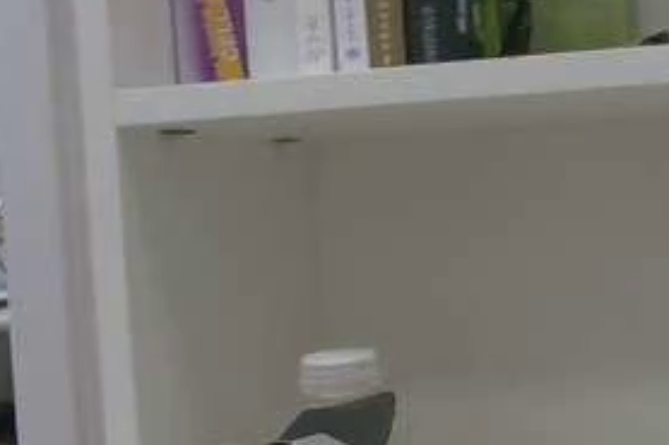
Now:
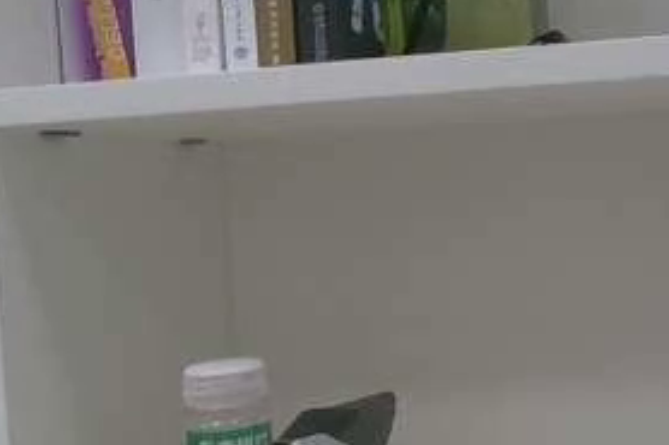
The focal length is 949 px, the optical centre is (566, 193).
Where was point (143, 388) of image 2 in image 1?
[245, 378]
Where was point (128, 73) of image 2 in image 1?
[242, 74]
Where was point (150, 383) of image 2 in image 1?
[252, 374]
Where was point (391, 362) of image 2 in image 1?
[474, 355]
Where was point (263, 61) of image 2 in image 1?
[374, 62]
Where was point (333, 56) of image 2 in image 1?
[440, 57]
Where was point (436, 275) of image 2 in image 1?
[519, 270]
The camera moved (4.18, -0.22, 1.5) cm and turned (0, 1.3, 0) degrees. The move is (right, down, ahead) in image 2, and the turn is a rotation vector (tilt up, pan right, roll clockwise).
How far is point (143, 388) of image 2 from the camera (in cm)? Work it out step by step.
In image 1: (245, 378)
Lens distortion: small
Corrected for the turn = (245, 378) rotated by (0, -1.3, 0) degrees = (221, 379)
Shift in x = 221 - 143 = 78 px
Pixels from centre = 221 - 566 = -345 px
Depth = (focal length * move right - pixels from centre * move ahead) / shift = (949 * 4.18 - (-345) * 1.5) / 78 = (3966.82 - (-517.5)) / 78 = 4484.32 / 78 = 57.5 cm
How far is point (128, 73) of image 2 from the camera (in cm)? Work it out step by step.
In image 1: (242, 74)
Lens distortion: small
Corrected for the turn = (242, 74) rotated by (0, -1.3, 0) degrees = (218, 73)
Shift in x = 218 - 128 = 90 px
Pixels from centre = 218 - 566 = -348 px
Depth = (focal length * move right - pixels from centre * move ahead) / shift = (949 * 4.18 - (-348) * 1.5) / 90 = (3966.82 - (-522)) / 90 = 4488.82 / 90 = 49.9 cm
